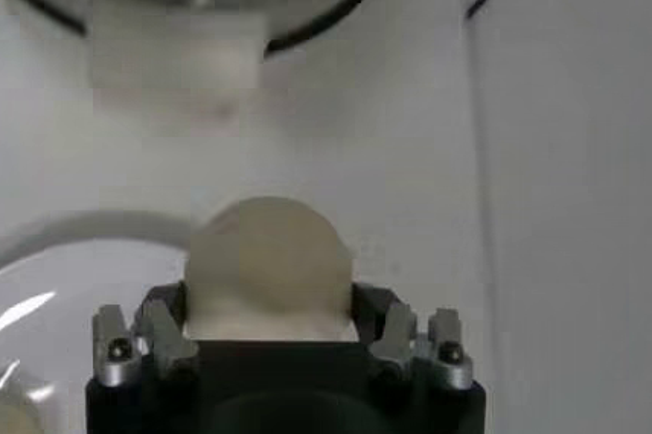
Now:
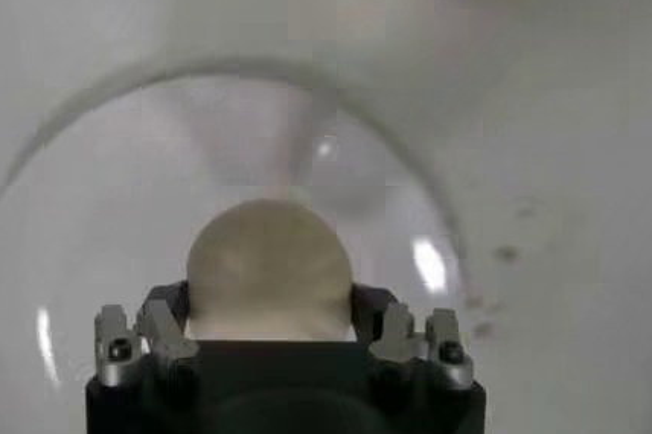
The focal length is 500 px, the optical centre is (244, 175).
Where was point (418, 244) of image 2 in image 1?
hidden
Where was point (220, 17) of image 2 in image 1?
[36, 200]
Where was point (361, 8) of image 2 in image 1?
[150, 157]
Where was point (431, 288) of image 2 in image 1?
hidden
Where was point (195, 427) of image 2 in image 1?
on the gripper
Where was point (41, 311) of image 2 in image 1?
out of view
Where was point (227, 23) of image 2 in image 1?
[44, 202]
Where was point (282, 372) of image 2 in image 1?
on the gripper
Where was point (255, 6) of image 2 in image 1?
[63, 182]
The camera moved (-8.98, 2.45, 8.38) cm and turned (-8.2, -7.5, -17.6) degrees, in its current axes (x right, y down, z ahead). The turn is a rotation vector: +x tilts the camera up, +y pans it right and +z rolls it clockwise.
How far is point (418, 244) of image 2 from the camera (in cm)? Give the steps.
In image 1: hidden, so can't triangulate
Depth ≈ 34.0 cm
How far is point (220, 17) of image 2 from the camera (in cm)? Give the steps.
In image 1: (36, 200)
Lens distortion: small
Corrected for the turn = (36, 200) rotated by (8.2, 7.5, 17.6) degrees = (119, 77)
Disparity in x = 119 - 220 = -101 px
Pixels from centre = 119 - 244 = -125 px
Depth = (focal length × move right - pixels from centre × move ahead) / disparity = (500 × (-8.98) - (-125) × 8.38) / (-101) = (-4490 - (-1047.5)) / (-101) = -3442.5 / (-101) = 34.1 cm
